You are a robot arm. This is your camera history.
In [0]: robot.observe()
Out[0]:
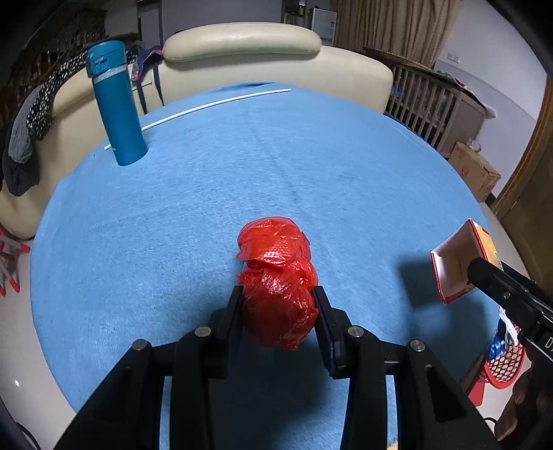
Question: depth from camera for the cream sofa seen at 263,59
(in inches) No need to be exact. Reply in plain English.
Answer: I'd estimate 20 inches.

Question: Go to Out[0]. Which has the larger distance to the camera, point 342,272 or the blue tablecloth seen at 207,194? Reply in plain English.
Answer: I think the blue tablecloth seen at 207,194.

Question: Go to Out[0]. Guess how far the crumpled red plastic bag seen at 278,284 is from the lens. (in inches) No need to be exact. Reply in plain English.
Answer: Maybe 4 inches.

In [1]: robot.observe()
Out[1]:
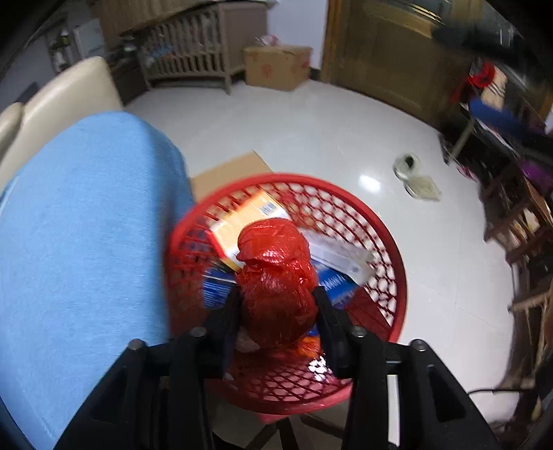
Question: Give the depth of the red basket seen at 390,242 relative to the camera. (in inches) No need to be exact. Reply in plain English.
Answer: It's about 8 inches away.

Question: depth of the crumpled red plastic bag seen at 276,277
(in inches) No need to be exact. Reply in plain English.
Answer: Somewhere near 4 inches.

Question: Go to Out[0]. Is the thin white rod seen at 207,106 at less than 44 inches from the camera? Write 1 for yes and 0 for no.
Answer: 1

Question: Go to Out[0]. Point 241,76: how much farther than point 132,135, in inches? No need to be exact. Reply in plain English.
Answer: That's about 11 inches.

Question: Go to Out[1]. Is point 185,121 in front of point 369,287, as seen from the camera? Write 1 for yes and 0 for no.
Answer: 0

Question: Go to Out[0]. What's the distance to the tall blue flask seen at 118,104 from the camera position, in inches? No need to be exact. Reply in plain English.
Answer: The depth is 8 inches.

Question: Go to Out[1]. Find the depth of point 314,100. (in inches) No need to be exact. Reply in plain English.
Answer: Close to 56 inches.

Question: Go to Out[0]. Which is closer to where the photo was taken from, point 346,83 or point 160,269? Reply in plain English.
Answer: It looks like point 160,269 is nearer.

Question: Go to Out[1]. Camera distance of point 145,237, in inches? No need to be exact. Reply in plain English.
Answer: Close to 6 inches.

